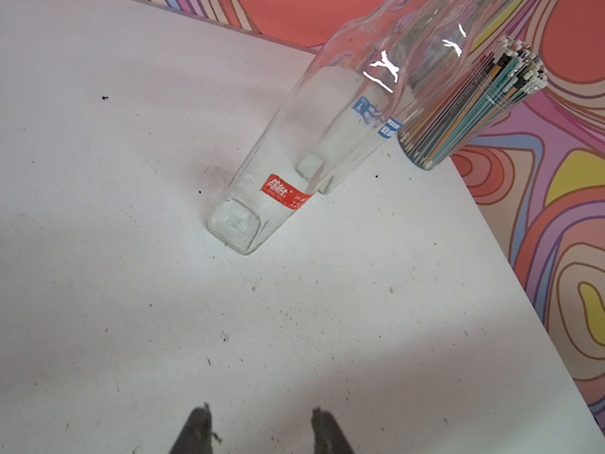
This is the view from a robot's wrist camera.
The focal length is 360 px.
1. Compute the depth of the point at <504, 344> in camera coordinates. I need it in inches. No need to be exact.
21 inches or so.
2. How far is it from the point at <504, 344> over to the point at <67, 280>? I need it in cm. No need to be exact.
Roughly 53 centimetres.
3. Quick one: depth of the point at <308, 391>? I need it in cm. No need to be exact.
I'd say 31 centimetres.
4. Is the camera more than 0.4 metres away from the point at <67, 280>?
no
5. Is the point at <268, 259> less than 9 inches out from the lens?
no
